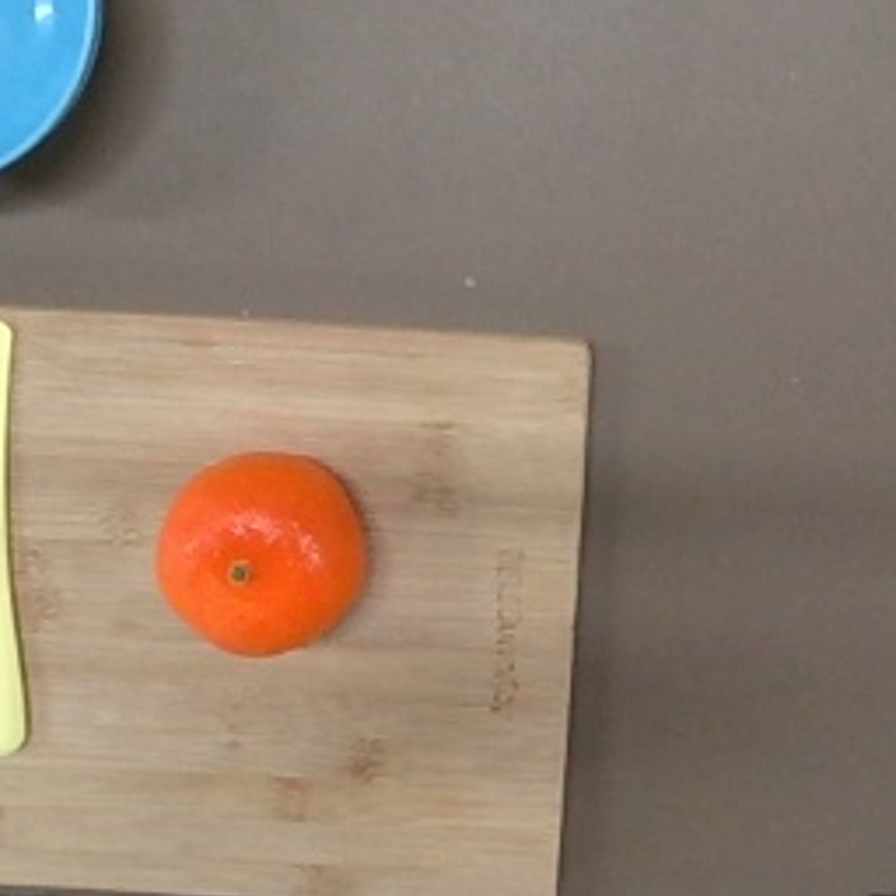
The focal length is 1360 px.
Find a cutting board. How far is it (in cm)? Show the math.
Position in the image: (383, 764)
Edges: (148, 890), (182, 320)
Size in pixels = sqrt((182 - 148)^2 + (890 - 320)^2) = 571 px
Actual size: about 23.8 cm
Depth = focal length * actual size / size in pixels = 1360 * 23.8 / 571 = 56.7 cm
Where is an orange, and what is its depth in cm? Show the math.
Position in the image: (257, 558)
Edges: (159, 554), (365, 554)
Size in pixels = 365 - 159 = 206 px
Actual size: about 7.4 cm
Depth = focal length * actual size / size in pixels = 1360 * 7.4 / 206 = 48.9 cm
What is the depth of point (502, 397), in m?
0.531
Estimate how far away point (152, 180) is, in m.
0.529
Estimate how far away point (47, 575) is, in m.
0.539
